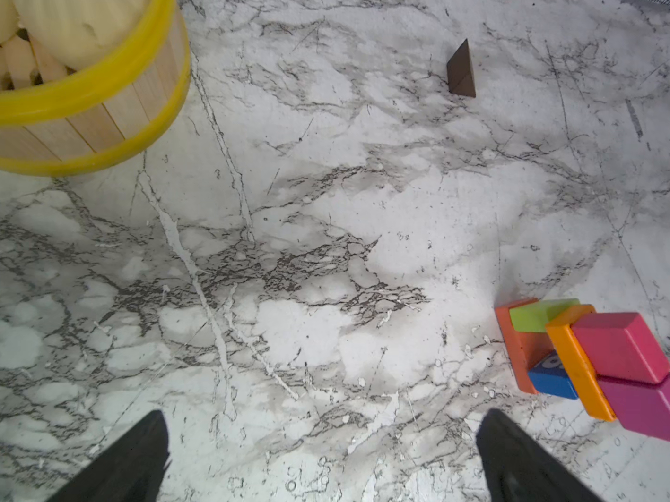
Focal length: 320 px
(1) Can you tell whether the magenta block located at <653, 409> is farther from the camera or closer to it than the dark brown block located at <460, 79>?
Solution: closer
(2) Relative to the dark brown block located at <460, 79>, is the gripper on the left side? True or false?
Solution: true
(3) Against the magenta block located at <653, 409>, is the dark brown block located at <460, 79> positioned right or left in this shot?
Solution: left
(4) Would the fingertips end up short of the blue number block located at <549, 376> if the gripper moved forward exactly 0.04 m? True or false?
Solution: true
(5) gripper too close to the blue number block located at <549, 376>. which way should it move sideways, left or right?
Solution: left
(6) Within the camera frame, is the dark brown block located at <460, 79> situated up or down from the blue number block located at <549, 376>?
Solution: up
